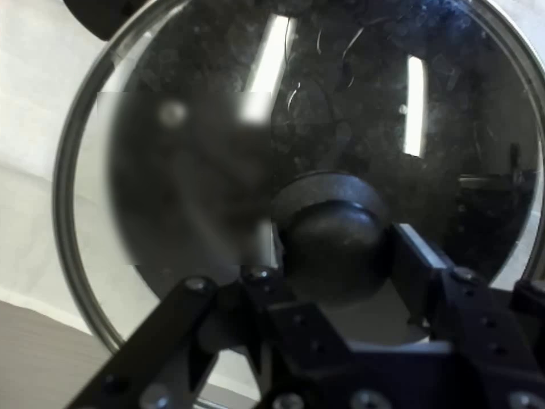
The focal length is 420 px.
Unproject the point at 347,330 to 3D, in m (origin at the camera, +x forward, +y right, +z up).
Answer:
(0.215, 0.038, -0.065)

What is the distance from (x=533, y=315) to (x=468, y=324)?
32 mm

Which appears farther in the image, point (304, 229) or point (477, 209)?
point (477, 209)

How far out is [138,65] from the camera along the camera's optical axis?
19.2 centimetres

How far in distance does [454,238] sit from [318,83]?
4.15 inches

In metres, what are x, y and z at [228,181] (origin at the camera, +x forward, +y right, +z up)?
(0.204, -0.022, 0.011)

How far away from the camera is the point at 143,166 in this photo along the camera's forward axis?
0.203m

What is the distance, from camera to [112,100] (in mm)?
196

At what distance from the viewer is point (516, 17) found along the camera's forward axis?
321 mm

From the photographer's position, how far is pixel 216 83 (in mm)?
194

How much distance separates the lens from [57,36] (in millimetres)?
332

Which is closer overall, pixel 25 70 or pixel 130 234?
pixel 130 234

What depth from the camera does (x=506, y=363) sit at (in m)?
0.086

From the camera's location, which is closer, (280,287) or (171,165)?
(280,287)

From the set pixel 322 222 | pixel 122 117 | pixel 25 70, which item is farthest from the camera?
pixel 25 70

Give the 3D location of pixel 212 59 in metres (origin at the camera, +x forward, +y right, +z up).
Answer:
(0.192, -0.028, 0.067)

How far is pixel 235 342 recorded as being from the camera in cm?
11.9

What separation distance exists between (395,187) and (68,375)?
39.3cm

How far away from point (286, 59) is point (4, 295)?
1.221ft

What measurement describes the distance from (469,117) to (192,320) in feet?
0.556

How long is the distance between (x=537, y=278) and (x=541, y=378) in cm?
16.6

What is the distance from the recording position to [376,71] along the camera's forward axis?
197mm

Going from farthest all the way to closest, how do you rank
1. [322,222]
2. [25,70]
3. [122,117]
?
[25,70] → [122,117] → [322,222]
